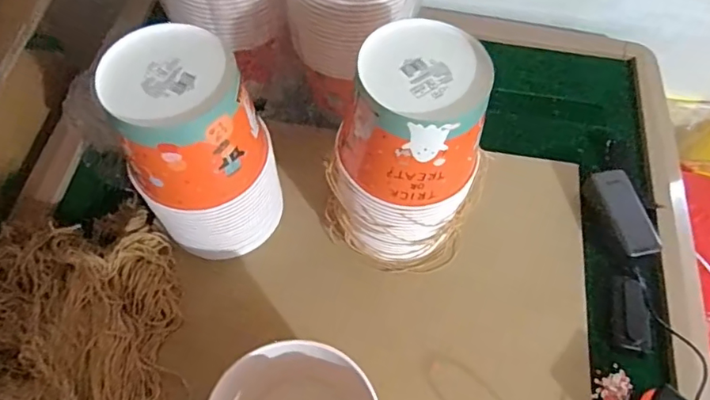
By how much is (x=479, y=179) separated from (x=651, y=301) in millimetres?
293

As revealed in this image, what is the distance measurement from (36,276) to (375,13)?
496 mm

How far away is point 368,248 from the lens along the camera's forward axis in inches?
27.12

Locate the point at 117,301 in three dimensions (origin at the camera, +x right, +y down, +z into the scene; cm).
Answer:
(-28.0, 12.0, 62.3)

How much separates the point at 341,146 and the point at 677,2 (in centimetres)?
70.3

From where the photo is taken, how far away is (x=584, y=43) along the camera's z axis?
93.5cm

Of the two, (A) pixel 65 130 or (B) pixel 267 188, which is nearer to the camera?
(B) pixel 267 188

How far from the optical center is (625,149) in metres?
0.81

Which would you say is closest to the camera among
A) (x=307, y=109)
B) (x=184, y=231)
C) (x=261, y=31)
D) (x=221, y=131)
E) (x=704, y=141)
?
(x=221, y=131)

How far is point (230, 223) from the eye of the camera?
0.63 metres

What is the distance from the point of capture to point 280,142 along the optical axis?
31.41 inches

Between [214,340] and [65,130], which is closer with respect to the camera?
[214,340]

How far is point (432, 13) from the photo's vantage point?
3.105 feet

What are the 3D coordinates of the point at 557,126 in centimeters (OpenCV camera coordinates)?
(31.3, -11.3, 80.3)

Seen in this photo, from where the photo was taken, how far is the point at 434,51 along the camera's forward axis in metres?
0.52

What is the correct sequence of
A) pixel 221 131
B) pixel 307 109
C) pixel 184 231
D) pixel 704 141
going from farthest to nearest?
pixel 704 141 → pixel 307 109 → pixel 184 231 → pixel 221 131

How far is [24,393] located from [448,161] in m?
0.51

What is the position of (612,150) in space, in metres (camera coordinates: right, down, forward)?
(0.400, -0.077, 0.806)

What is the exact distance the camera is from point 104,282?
62.7 cm

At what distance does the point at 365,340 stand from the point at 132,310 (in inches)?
11.21

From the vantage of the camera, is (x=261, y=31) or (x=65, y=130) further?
(x=65, y=130)

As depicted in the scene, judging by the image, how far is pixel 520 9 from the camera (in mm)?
952

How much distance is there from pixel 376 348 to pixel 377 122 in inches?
12.31
